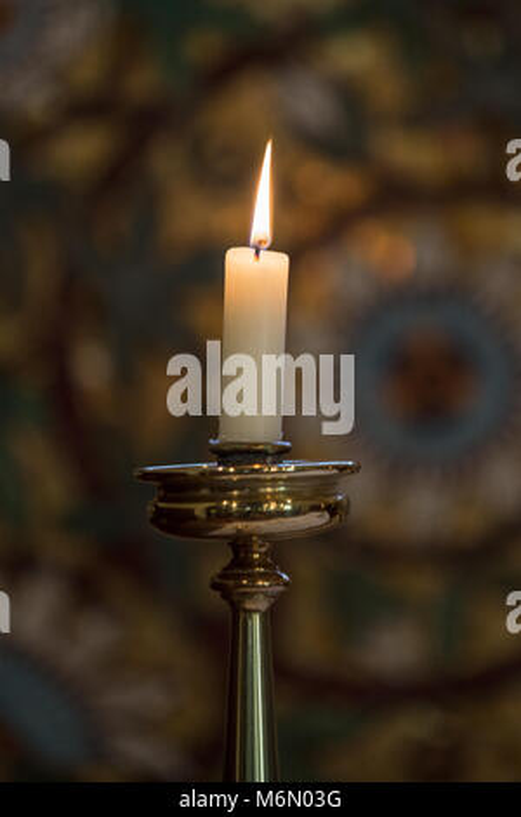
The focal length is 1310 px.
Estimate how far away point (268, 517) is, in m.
0.491
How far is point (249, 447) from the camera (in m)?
0.507
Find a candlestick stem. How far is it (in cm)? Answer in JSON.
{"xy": [250, 661], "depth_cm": 52.1}
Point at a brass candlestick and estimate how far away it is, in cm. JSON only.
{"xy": [252, 572], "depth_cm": 52.3}
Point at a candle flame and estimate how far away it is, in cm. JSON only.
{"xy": [263, 205], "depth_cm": 53.6}
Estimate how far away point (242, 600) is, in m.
0.523
